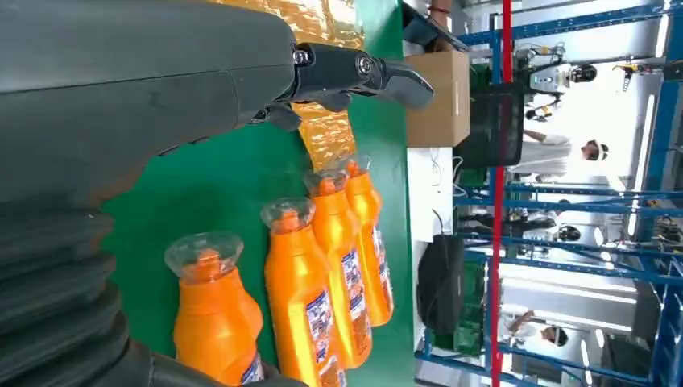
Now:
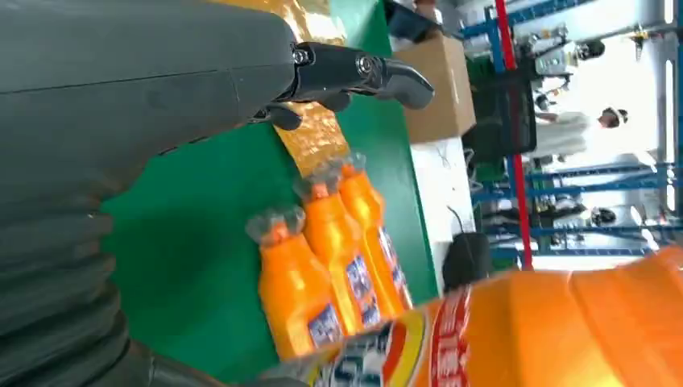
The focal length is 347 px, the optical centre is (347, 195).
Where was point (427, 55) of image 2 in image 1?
[435, 65]
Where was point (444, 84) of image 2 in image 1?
[448, 96]
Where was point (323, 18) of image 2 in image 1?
[348, 20]
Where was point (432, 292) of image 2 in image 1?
[407, 286]
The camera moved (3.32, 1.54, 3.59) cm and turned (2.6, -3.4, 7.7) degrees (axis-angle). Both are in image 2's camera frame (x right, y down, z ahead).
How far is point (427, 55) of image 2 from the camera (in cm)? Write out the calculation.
Same point in image 1: (435, 65)
Lens distortion: small
Without the rotation = (435, 65) rotated by (-2.6, 3.4, -7.7) degrees = (438, 69)
Shift in y = 69 − 55 = 14 px
Pixels from centre = 69 − 195 = -126 px
Depth = (focal length × move down − pixels from centre × move ahead) ÷ shift = (347 × 1.54 − (-126) × 3.59) ÷ 14 = (534.38 − (-452.34)) ÷ 14 = 986.72 ÷ 14 = 70.5 cm
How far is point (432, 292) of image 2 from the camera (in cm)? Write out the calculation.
Same point in image 1: (407, 286)
Lens distortion: small
Without the rotation = (407, 286) rotated by (-2.6, 3.4, -7.7) degrees = (442, 294)
Shift in x = 442 − 432 = 10 px
Pixels from centre = 442 − 347 = 95 px
Depth = (focal length × move right − pixels from centre × move ahead) ÷ shift = (347 × 3.32 − 95 × 3.59) ÷ 10 = (1152.04 − 341.05) ÷ 10 = 810.99 ÷ 10 = 81.1 cm
